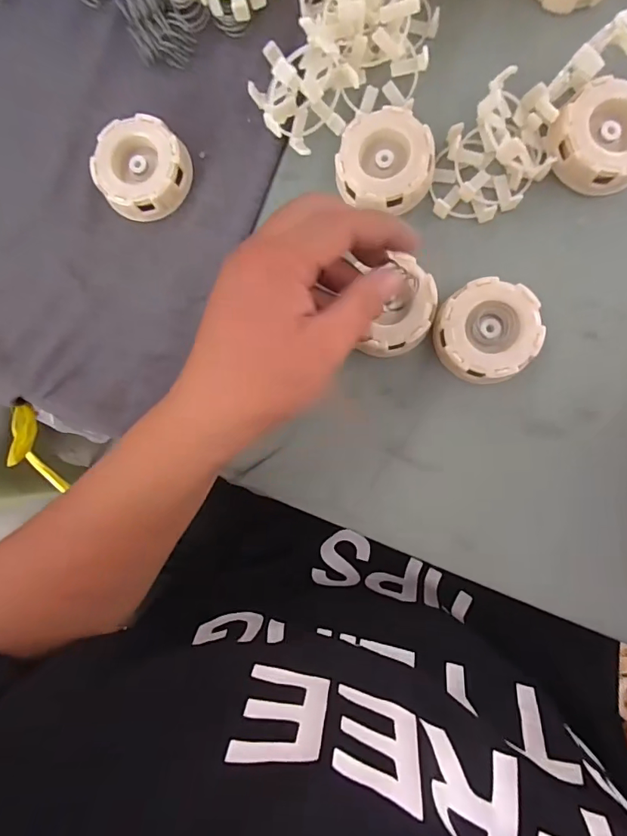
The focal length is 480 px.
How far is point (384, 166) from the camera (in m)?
0.293
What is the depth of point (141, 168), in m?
0.303
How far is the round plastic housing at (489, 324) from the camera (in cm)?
29.8
